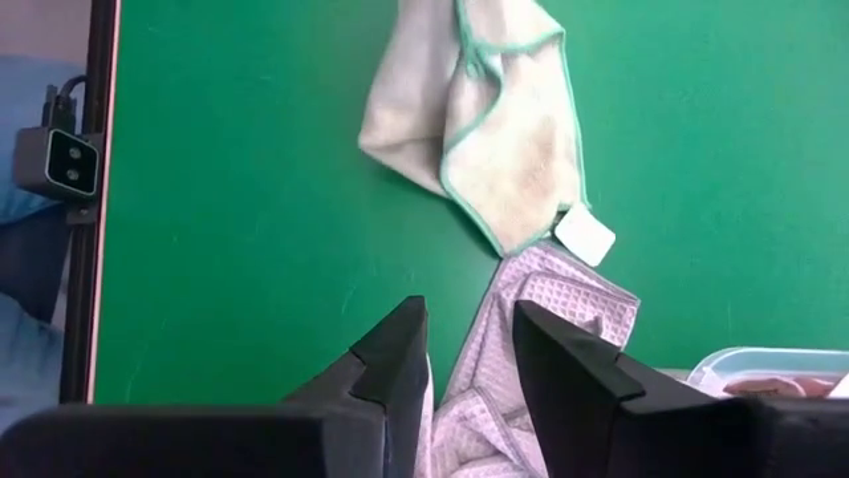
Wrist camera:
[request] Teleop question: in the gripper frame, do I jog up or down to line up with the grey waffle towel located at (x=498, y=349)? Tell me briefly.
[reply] Move down.
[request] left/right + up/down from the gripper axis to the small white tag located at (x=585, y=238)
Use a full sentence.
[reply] Move the gripper 11.8 cm to the right and 6.6 cm down.
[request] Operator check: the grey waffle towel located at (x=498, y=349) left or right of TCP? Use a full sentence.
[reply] Measured against the claw, the grey waffle towel located at (x=498, y=349) lies right.
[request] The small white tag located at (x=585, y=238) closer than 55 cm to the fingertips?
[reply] Yes
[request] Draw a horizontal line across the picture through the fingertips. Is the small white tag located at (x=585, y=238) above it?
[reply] Yes.
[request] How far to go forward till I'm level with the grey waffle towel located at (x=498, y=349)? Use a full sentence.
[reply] The gripper's remaining advance to be level with the grey waffle towel located at (x=498, y=349) is 18.3 cm.
